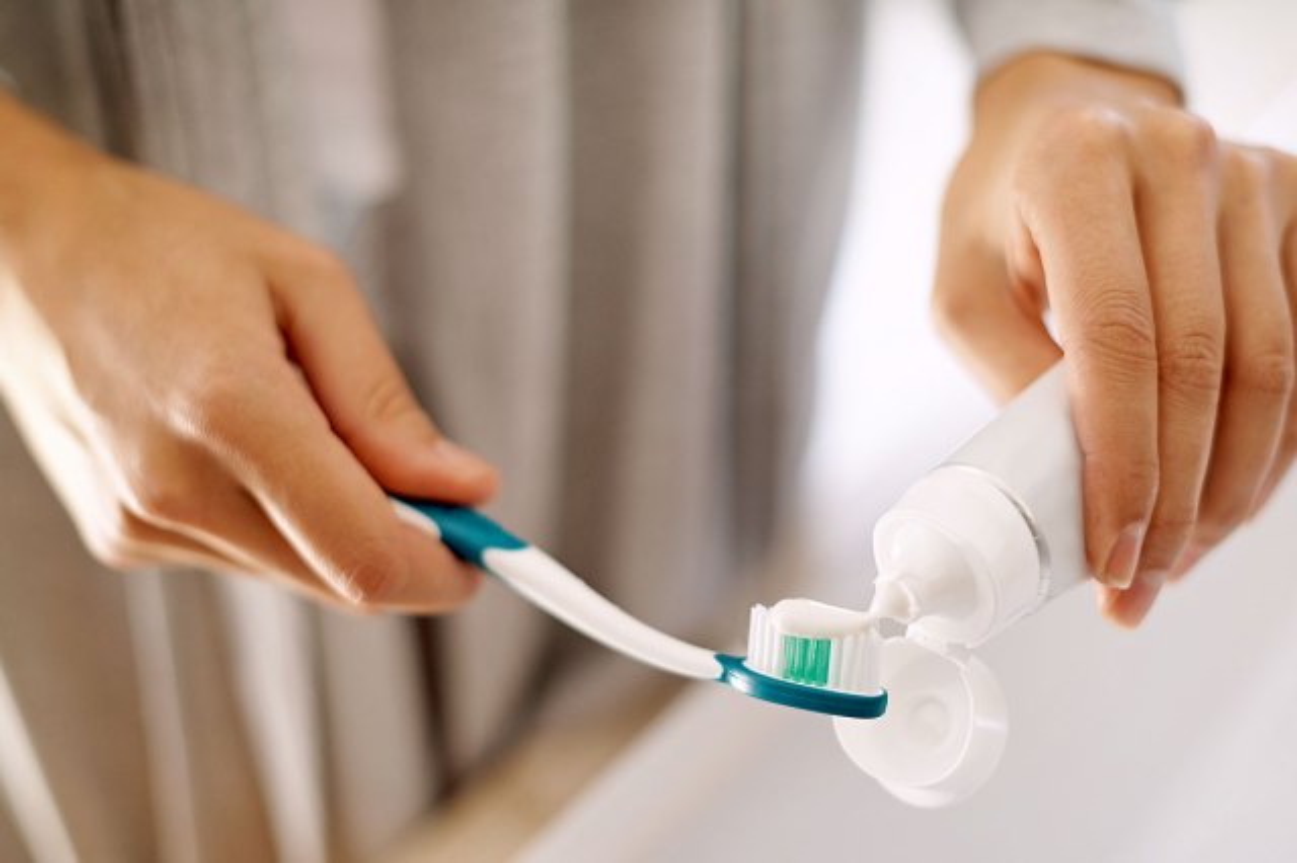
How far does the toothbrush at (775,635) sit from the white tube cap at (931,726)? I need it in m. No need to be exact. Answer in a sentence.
The white tube cap at (931,726) and the toothbrush at (775,635) sit about 0.04 metres from each other.
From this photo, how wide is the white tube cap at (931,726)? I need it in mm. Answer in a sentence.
Measured across, the white tube cap at (931,726) comes to 34 millimetres.
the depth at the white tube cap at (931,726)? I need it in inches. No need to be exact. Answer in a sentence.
In camera coordinates, the white tube cap at (931,726) has a depth of 16 inches.
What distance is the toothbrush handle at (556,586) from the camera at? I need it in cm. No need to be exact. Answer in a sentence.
The toothbrush handle at (556,586) has a depth from the camera of 41 centimetres.
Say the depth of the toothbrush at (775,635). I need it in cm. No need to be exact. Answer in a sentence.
From the lens, the toothbrush at (775,635) is about 38 centimetres away.
